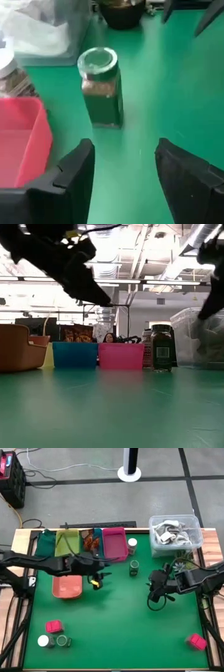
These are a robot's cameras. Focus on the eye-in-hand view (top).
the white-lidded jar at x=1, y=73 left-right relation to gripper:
left
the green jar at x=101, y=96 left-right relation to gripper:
left
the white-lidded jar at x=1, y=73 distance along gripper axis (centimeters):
14
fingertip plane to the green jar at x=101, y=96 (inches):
5
